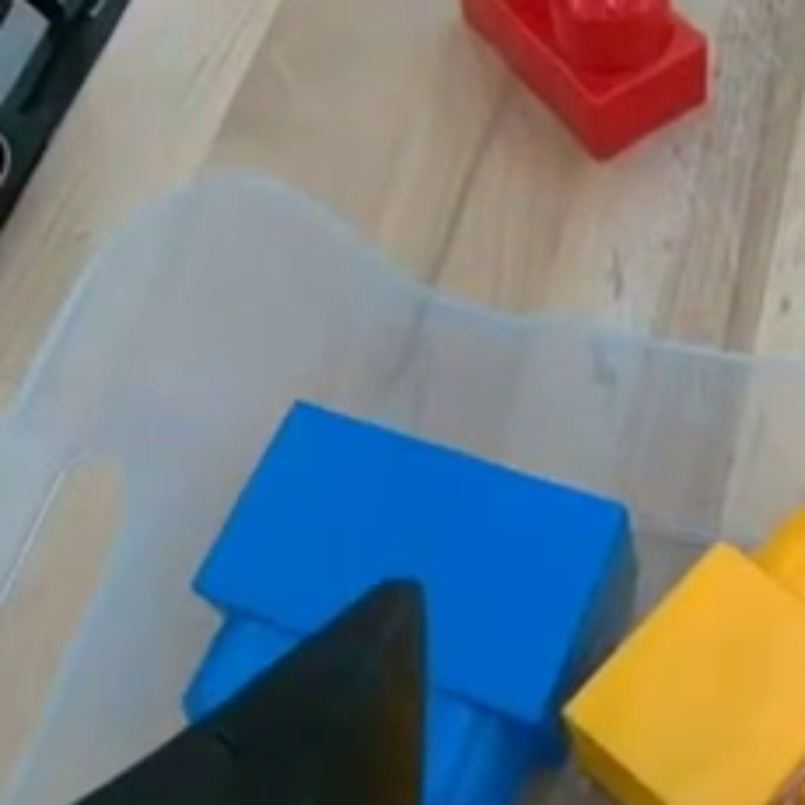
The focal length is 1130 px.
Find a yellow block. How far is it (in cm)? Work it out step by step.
Position in the image: (740, 691)
Opposite edges: (628, 637), (798, 773)
Span in pixels = sqrt((798 - 628)**2 + (773 - 637)**2) = 218 px
Physical span ~ 3.1 cm
Distance from the camera = focal length * physical span / span in pixels = 1130 * 3.1 / 218 = 16.1 cm
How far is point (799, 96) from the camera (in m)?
0.264
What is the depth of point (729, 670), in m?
0.169
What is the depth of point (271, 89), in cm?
28.5
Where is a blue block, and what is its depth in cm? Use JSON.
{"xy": [414, 519], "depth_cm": 18.5}
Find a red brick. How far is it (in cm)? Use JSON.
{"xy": [582, 5], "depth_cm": 23.8}
